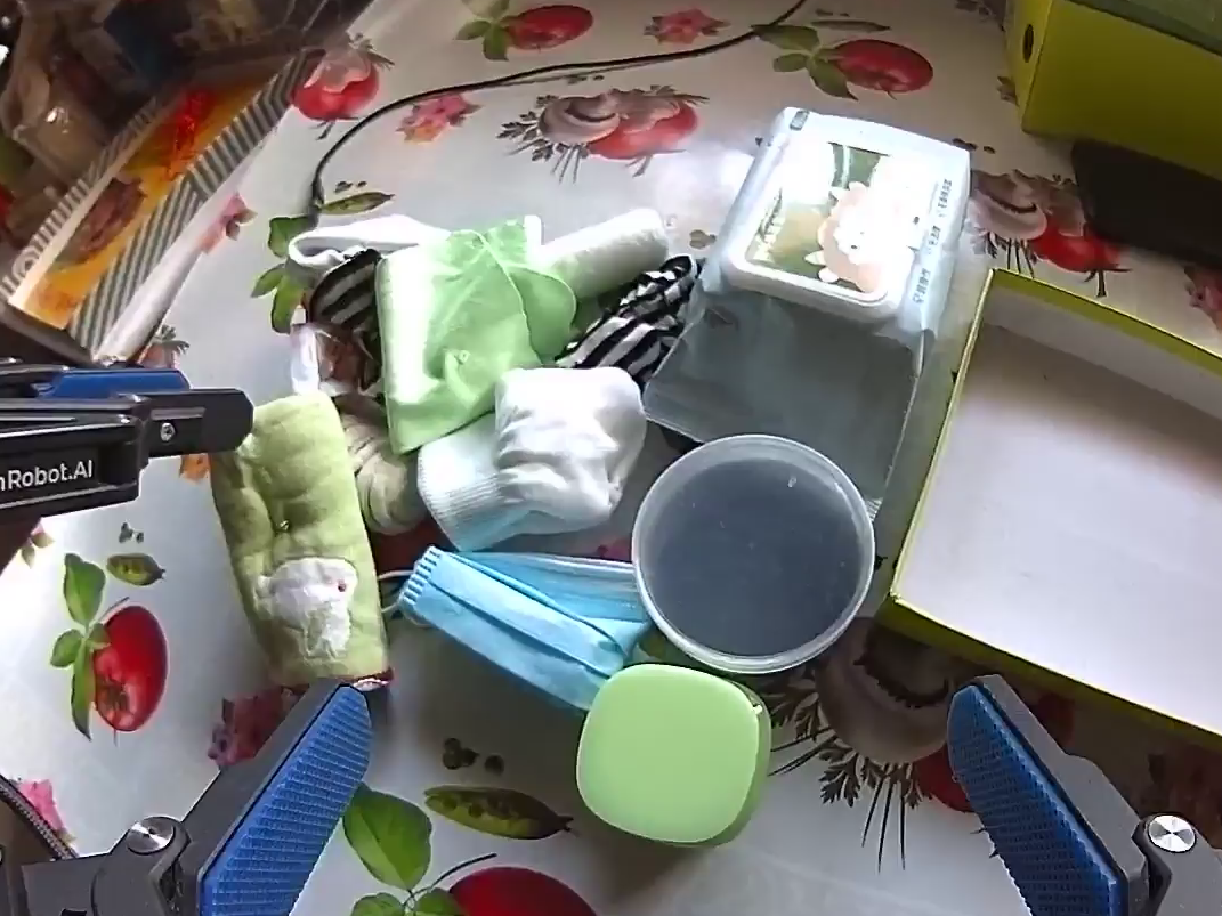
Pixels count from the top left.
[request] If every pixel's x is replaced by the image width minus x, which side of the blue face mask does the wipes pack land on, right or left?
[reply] left
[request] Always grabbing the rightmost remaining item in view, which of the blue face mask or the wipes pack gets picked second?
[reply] the blue face mask
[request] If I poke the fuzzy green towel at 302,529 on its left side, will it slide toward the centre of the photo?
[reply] yes
